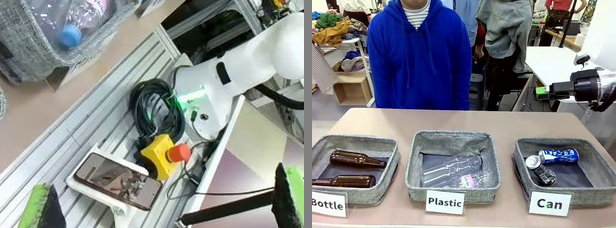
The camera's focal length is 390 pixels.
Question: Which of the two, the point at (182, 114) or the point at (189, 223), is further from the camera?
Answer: The point at (182, 114)

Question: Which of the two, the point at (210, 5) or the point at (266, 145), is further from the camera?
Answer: The point at (210, 5)

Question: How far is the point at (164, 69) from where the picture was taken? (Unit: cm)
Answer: Around 105.3 centimeters

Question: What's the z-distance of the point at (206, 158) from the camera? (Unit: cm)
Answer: Around 104.0 centimeters

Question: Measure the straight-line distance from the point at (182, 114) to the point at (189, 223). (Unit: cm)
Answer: Around 32.5 centimeters

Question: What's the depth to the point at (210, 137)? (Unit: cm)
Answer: Around 105.2 centimeters

